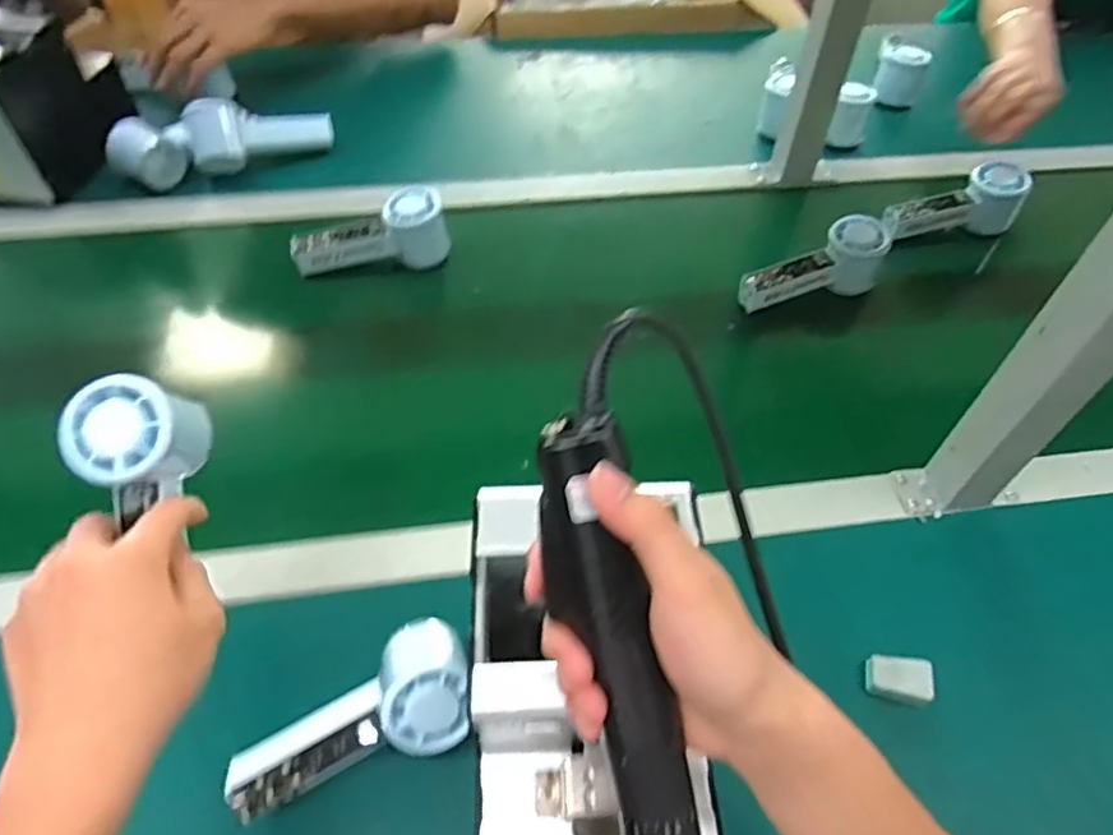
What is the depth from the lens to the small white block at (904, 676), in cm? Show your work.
Opposite edges: (864, 676), (934, 683)
Real span parallel to the image plane: about 4.8 cm
Span in the image = sqrt((934 - 864)^2 + (683 - 676)^2) = 70 px
Focal length: about 720 px
Depth = focal length * real span / span in the image = 720 * 4.8 / 70 = 49.4 cm
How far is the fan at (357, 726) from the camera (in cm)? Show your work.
Opposite edges: (243, 825), (465, 651)
Real span parallel to the image plane: about 17.1 cm
Span in the image = sqrt((465 - 243)^2 + (825 - 651)^2) = 282 px
Depth = focal length * real span / span in the image = 720 * 17.1 / 282 = 43.7 cm
